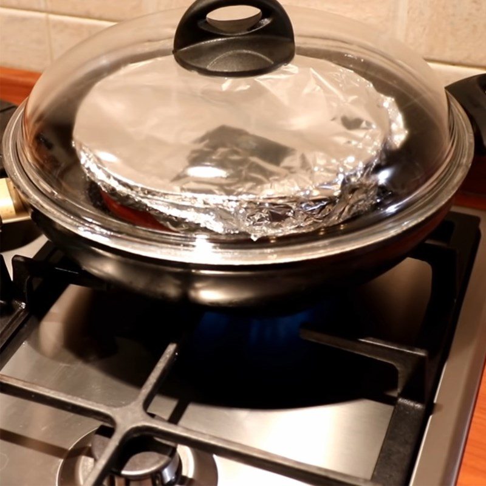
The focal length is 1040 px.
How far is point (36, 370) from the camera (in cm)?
75.0
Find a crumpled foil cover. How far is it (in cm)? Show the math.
Position in the image: (238, 146)
Endpoints: (73, 141), (398, 146)
Span in the image = sqrt((398 - 73)^2 + (146 - 141)^2) = 325 px
Actual span: about 22.0 cm
Depth = focal length * actual span / span in the image = 1040 * 22.0 / 325 = 70.4 cm
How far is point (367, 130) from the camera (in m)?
0.718
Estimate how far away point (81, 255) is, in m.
0.691
